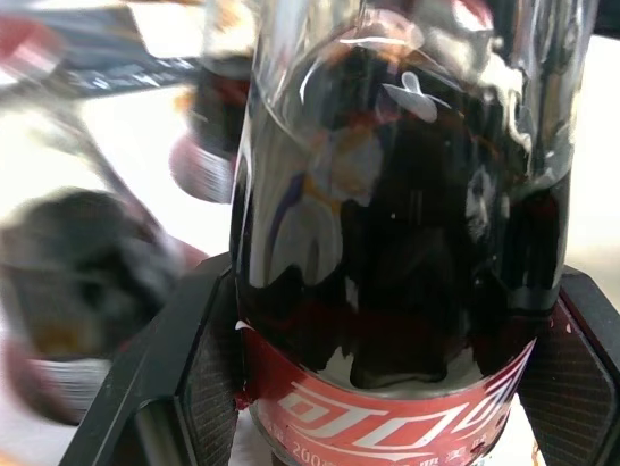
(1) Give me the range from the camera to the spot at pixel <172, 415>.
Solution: approximately 6.0 centimeters
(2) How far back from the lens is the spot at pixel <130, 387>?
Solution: approximately 6.2 centimeters
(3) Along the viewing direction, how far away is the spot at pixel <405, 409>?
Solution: approximately 6.2 centimeters
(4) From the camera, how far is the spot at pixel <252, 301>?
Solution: approximately 6.8 centimeters
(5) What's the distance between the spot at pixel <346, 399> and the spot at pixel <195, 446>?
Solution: approximately 2.2 centimeters
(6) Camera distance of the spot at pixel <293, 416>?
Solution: approximately 7.0 centimeters
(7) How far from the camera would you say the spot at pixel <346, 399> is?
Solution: approximately 6.3 centimeters
